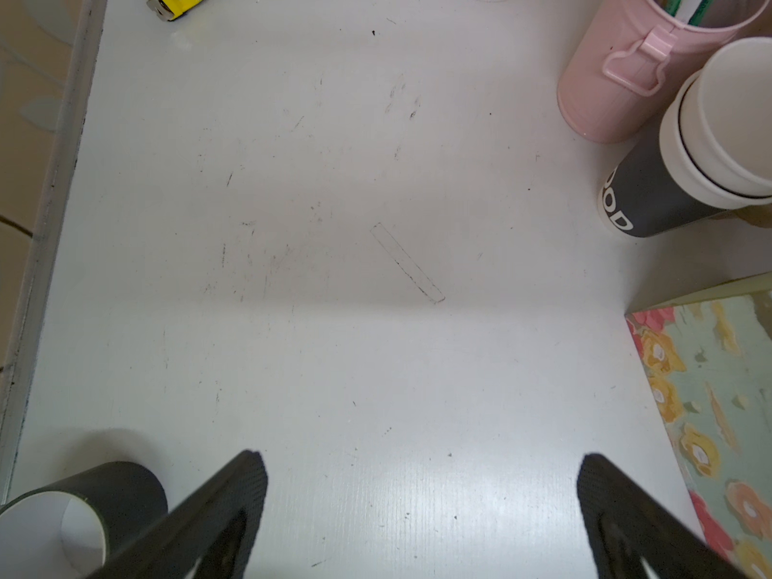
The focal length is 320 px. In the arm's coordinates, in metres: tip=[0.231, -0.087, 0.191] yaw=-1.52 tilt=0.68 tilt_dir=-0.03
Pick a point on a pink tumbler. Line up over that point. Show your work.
Pink tumbler: pixel (640, 53)
Going straight down, the gripper lands at: (408, 400)
Offset right in the image ≈ 0.161 m
Offset up in the image ≈ 0.228 m
Image right, in the arm's axes = (cos(yaw), sin(yaw)) = (cos(-1.52), sin(-1.52)) = (0.051, -0.999)
Image up, in the arm's axes = (-sin(yaw), cos(yaw)) = (0.999, 0.051)
Move = offset right × image right + offset up × image up = 0.161 × (0.051, -0.999) + 0.228 × (0.999, 0.051) = (0.236, -0.149) m
Goal = tip + move = (0.231, -0.087) + (0.236, -0.149) = (0.467, -0.236) m
Distance to move = √(0.236² + (-0.149)²) = 0.279 m
Lined up before the move (within 0.02 m)? 0.279 ≥ 0.02, so no
